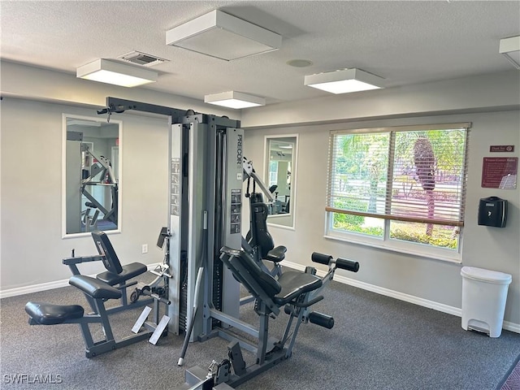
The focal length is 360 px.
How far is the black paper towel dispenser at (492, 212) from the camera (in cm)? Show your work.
Edge pixels: (492, 196), (492, 227)
True span ≈ 30.0 cm
Span in pixels = 227 − 196 = 31 px
Depth = focal length × true span / span in pixels = 360 × 30.0 / 31 = 348.4 cm
